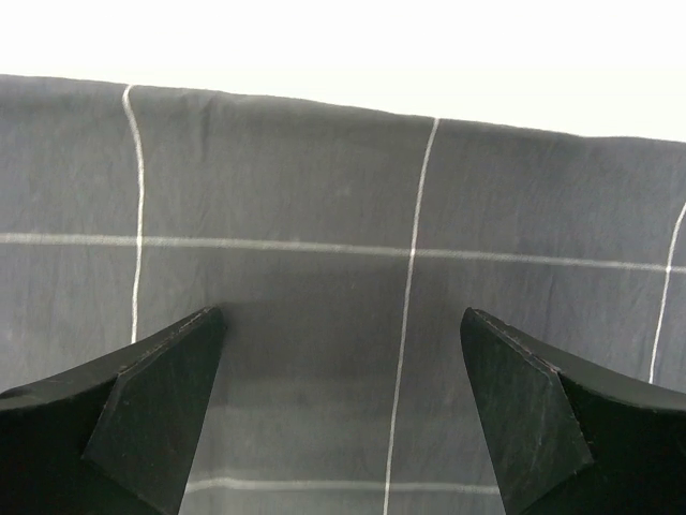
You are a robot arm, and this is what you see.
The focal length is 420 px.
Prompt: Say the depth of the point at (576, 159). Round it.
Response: 15 centimetres

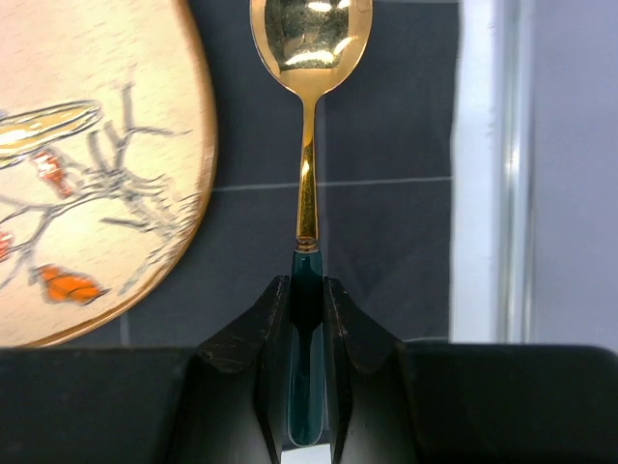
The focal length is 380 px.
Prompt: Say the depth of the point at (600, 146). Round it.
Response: 21 centimetres

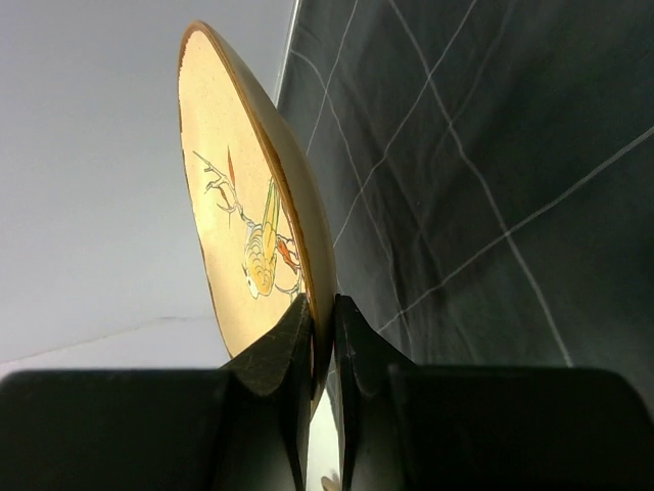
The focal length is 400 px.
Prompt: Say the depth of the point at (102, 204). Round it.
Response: 55 centimetres

